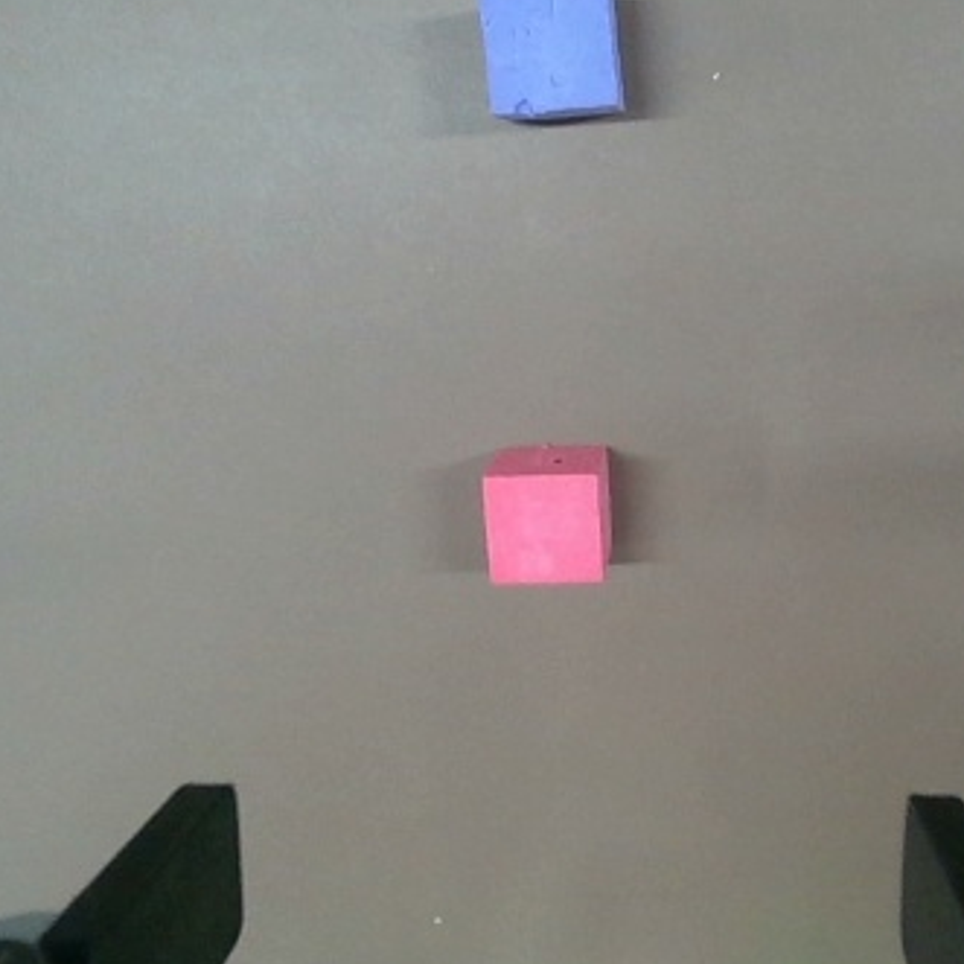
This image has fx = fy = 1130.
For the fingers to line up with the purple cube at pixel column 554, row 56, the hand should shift 3.2cm left.
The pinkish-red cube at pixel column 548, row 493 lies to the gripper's left.
